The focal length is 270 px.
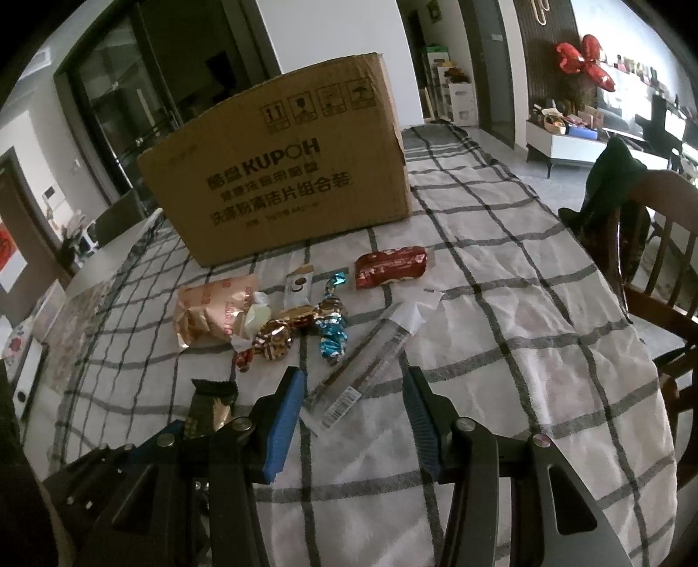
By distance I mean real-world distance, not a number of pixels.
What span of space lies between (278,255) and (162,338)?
0.148m

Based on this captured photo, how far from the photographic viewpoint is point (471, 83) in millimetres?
2170

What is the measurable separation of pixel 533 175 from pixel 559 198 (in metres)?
0.363

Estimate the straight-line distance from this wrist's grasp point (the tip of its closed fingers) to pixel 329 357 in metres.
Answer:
0.033

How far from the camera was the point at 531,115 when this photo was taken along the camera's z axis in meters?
1.408

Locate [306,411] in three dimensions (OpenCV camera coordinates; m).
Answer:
(-0.026, 0.062, 0.138)

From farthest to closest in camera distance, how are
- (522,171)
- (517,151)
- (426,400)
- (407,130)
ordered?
(517,151) → (522,171) → (407,130) → (426,400)

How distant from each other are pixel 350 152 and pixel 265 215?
93 mm

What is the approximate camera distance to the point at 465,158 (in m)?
0.312

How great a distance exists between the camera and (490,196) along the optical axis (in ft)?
0.772

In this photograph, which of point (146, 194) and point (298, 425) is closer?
point (298, 425)

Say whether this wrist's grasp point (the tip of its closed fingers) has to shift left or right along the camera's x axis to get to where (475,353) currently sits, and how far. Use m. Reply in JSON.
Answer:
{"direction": "right", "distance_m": 0.068}

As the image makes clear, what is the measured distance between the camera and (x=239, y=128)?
160 millimetres

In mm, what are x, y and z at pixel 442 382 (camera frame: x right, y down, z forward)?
(48, 44, 134)

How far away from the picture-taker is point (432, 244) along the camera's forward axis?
8.22 inches

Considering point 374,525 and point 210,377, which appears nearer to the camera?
point 374,525

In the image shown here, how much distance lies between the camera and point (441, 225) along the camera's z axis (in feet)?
0.727

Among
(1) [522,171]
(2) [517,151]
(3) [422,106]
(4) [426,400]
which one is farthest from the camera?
(2) [517,151]

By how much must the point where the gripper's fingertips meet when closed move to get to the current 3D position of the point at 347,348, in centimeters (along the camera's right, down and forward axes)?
(-0.5, -0.7, 3.4)

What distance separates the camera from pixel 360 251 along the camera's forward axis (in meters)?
0.223

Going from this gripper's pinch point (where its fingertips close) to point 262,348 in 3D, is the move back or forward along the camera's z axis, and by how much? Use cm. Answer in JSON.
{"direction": "forward", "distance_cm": 3.1}

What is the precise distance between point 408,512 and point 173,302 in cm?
29.3

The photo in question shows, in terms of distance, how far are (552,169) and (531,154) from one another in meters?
0.232

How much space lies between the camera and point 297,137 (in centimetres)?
17.1

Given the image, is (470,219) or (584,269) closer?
(584,269)

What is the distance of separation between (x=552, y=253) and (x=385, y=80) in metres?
0.182

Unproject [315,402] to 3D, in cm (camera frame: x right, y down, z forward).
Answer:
(-2.0, 5.5, 13.5)
